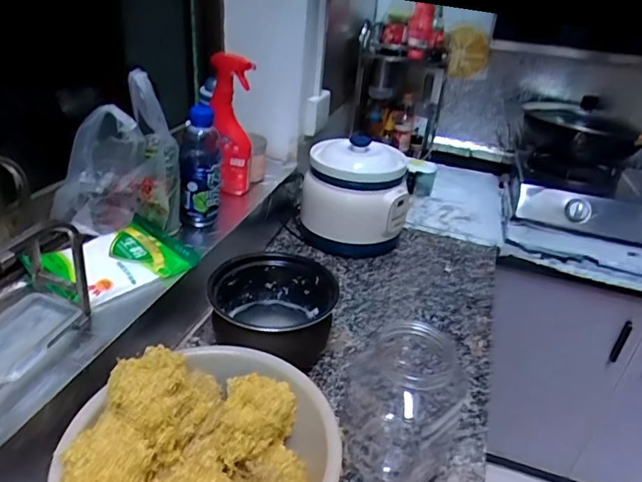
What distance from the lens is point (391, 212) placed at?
1.036 m

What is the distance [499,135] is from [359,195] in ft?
2.646

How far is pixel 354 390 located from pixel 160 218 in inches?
16.22

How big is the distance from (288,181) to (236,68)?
0.957ft

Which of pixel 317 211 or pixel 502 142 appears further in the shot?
pixel 502 142

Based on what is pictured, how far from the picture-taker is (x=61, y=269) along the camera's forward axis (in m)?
0.691

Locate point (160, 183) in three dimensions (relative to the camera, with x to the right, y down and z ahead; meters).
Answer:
(-0.245, -0.088, 0.743)

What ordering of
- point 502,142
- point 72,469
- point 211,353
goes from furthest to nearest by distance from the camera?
point 502,142, point 211,353, point 72,469

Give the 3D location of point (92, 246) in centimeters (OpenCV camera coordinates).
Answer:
(-35.2, 0.9, 75.1)

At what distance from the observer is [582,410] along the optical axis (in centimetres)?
131.9

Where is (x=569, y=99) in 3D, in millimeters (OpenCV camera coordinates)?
(676, -385, 1329)

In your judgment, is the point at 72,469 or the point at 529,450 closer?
the point at 72,469

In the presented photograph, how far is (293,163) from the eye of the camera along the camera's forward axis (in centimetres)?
112.0

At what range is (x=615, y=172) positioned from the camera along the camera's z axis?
1.275m

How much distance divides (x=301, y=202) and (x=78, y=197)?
524mm

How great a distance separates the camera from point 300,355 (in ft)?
2.613

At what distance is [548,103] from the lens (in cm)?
135.4

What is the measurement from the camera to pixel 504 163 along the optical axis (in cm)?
160.5

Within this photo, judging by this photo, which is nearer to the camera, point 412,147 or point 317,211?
point 317,211

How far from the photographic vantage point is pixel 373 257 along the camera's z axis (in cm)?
107.9

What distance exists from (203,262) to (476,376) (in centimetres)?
55.4

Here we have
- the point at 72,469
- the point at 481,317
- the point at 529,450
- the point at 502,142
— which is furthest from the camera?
the point at 502,142

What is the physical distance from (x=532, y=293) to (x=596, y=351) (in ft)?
0.837
